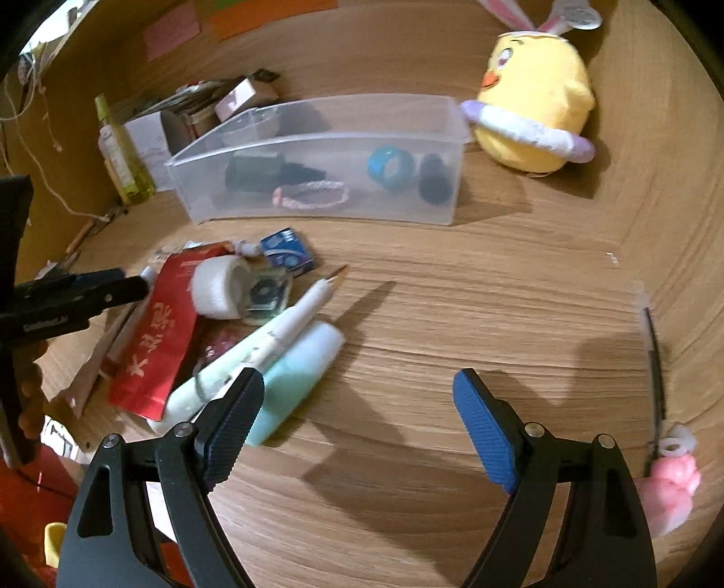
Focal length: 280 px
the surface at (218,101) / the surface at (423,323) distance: 0.421 metres
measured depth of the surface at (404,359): 0.139 metres
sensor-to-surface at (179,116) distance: 0.278 metres
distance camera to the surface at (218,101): 0.300 metres
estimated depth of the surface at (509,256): 0.177 metres
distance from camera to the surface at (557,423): 0.103 metres
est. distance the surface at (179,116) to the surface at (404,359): 0.434 metres
